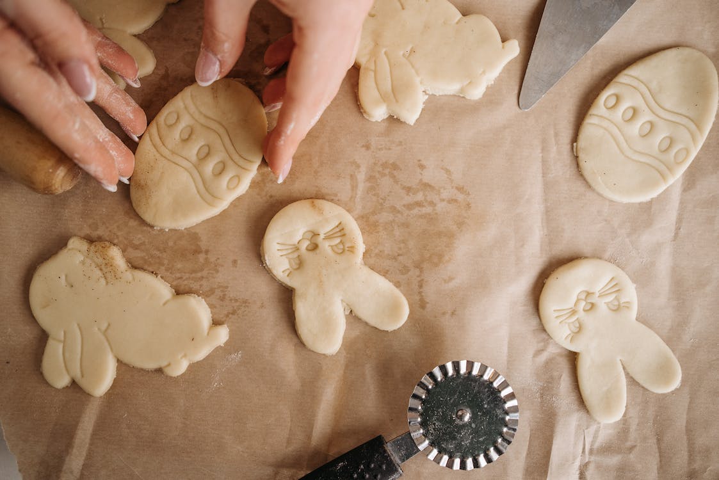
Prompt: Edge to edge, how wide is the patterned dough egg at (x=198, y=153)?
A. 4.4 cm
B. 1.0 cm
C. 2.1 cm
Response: A

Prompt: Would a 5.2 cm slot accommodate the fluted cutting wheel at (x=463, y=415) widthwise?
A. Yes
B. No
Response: A

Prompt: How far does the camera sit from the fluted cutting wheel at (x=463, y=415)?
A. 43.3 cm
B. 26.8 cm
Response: B

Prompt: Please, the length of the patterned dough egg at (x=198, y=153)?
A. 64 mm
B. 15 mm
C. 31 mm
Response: A

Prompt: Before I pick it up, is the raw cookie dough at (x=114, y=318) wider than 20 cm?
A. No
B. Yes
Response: A

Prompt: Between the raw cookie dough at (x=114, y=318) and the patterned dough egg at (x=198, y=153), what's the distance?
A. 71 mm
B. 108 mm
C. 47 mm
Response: A

